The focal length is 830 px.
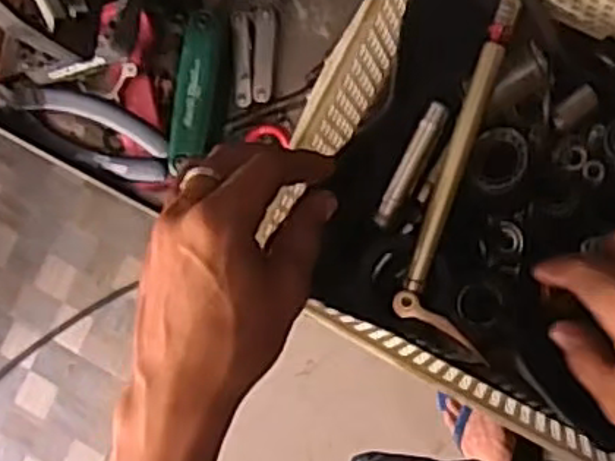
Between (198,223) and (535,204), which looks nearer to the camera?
(198,223)

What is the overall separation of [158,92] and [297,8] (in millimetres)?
108

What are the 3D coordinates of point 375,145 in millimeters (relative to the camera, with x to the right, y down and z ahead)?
(44, -53, 534)

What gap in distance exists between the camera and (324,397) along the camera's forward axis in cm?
139.5

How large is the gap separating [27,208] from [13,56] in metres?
1.007

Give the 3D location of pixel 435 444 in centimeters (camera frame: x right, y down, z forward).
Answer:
(21.4, 35.8, 135.4)

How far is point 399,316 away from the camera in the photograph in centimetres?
51.2

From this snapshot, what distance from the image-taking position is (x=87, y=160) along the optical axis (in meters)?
0.582

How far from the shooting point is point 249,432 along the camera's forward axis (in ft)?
4.590

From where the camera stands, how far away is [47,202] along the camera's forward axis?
1.526m

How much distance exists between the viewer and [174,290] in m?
0.385

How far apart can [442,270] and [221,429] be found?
187mm

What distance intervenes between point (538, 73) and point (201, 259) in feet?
0.802

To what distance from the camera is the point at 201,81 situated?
0.552m

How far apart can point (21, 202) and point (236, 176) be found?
1238 mm

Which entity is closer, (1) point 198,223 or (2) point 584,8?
(1) point 198,223

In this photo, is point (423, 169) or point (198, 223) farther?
point (423, 169)

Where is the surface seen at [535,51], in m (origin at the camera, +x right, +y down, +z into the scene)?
(0.137, -0.106, 0.500)

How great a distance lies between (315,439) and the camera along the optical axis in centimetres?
139.8

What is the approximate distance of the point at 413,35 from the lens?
0.526 m

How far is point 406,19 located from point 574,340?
22.7cm
